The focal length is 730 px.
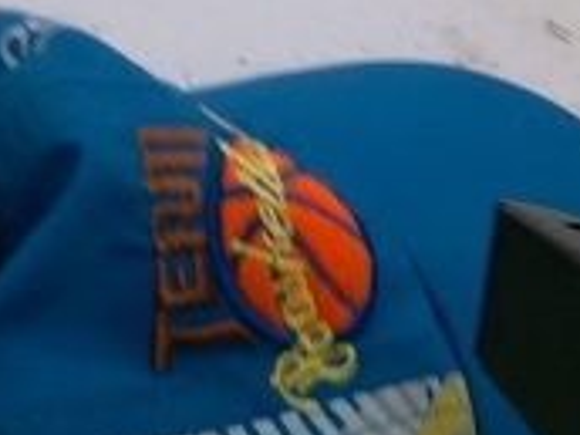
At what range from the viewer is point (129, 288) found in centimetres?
9.1

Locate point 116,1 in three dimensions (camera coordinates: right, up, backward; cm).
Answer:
(-5.4, 6.7, -22.0)

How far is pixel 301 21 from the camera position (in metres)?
0.23

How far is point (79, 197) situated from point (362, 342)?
44 millimetres

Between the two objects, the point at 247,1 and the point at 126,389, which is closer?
the point at 126,389

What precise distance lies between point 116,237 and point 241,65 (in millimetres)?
128

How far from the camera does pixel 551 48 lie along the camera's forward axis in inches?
9.06

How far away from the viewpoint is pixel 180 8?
0.22m

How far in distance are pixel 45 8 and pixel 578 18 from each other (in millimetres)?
163

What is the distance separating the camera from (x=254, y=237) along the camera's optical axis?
99 millimetres

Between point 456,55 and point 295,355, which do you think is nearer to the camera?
point 295,355

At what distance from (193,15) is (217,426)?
0.16 m

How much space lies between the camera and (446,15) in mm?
234

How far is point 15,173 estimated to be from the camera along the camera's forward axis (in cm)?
9.9

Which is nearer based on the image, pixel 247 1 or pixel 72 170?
pixel 72 170

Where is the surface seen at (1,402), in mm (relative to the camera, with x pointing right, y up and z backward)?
(-33, -21, -79)

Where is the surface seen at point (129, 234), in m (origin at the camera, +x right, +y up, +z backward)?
(-0.021, -0.002, -0.093)

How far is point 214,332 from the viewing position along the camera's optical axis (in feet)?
0.31

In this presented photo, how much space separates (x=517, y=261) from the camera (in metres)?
0.10
